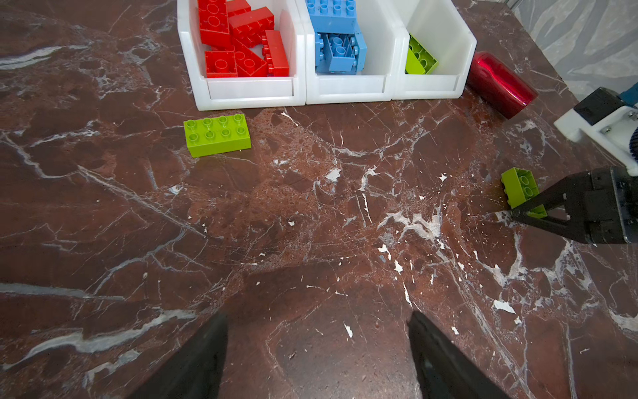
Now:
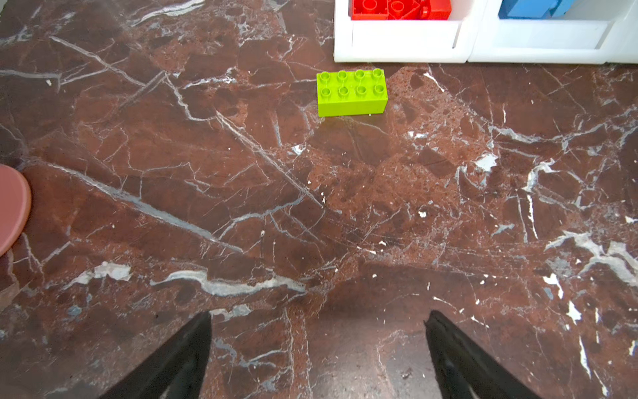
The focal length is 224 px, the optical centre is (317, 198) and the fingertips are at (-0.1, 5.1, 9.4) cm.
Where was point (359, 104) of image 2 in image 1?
[225, 143]
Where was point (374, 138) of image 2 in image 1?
[246, 169]
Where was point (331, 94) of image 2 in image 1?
[198, 138]
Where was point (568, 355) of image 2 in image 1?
[398, 297]
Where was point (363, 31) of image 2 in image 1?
[218, 86]
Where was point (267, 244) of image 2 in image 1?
[152, 284]
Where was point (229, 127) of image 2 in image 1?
[95, 179]
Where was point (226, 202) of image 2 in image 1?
[99, 255]
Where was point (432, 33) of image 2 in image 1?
[274, 86]
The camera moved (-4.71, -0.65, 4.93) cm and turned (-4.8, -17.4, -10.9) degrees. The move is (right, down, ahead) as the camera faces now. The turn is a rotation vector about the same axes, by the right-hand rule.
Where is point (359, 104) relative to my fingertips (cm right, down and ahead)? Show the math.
In image 1: (225, 143)
Lens distortion: small
With the camera's turn undone = (225, 143) rotated by (4.8, 17.4, 10.9) degrees = (309, 117)
Parallax in x = 309 − 359 = -50 px
Pixels from centre = 309 − 317 = -8 px
Depth = (focal length × move right − pixels from centre × move ahead) ÷ parallax = (224 × (-4.71) − (-8) × 4.93) ÷ (-50) = (-1055.04 − (-39.44)) ÷ (-50) = -1015.6 ÷ (-50) = 20.3 cm
Right of the camera ≈ 3.8 cm
Down from the camera ≈ -8.1 cm
Offset = (right, down, depth) − fingertips = (3.8, -8.1, 20.3) − (-0.1, 5.1, 9.4) = (3.9, -13.2, 10.9) cm
Between the fingers? no
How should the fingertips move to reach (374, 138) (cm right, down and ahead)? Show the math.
In image 1: (246, 169)
Lens distortion: small
With the camera's turn undone = (246, 169) rotated by (4.8, 17.4, 10.9) degrees = (324, 145)
Parallax in x = 324 − 374 = -50 px
Pixels from centre = 324 − 317 = 7 px
Depth = (focal length × move right − pixels from centre × move ahead) ÷ parallax = (224 × (-4.71) − 7 × 4.93) ÷ (-50) = (-1055.04 − 34.51) ÷ (-50) = -1089.55 ÷ (-50) = 21.8 cm
Right of the camera ≈ 5.5 cm
Down from the camera ≈ -5.4 cm
Offset = (right, down, depth) − fingertips = (5.5, -5.4, 21.8) − (-0.1, 5.1, 9.4) = (5.6, -10.5, 12.4) cm
Between the fingers? no
